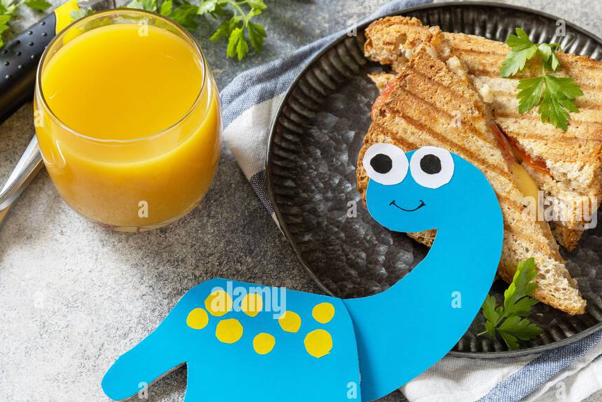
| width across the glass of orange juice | 3.3 inches |
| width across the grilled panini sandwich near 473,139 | 2.8 inches |
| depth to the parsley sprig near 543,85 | 23.4 inches |
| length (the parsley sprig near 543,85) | 2.1 inches |
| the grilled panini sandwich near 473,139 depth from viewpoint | 23.4 inches |
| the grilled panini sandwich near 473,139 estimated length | 5.8 inches |
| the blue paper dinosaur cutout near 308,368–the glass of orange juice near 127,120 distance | 5.7 inches |
